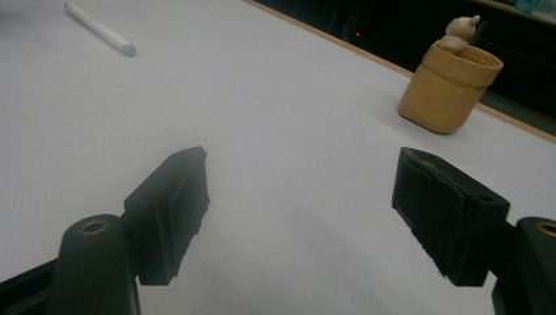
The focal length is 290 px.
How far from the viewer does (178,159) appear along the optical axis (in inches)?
3.49

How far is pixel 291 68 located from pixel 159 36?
172 millimetres

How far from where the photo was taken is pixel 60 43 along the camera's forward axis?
11.55 inches

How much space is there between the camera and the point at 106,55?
29.3cm

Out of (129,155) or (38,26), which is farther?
(38,26)

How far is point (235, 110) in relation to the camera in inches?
10.30

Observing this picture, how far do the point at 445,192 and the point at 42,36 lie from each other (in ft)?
1.287

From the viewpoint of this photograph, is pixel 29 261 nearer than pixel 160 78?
Yes

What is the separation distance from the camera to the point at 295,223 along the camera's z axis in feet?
0.582

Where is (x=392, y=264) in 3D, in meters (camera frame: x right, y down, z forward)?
(0.068, 0.063, 0.168)

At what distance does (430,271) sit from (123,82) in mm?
286

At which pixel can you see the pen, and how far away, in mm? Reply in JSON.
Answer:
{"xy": [101, 26], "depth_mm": 320}

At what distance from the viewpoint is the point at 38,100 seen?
8.62 inches

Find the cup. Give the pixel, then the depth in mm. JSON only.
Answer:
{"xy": [450, 88], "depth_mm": 274}

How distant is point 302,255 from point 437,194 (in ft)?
0.325

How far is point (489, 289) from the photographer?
0.550ft

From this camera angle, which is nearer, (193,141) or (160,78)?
(193,141)

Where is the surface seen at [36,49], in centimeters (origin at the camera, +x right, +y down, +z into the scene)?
(-23.4, -10.5, 27.5)

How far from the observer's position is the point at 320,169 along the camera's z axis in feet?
0.728
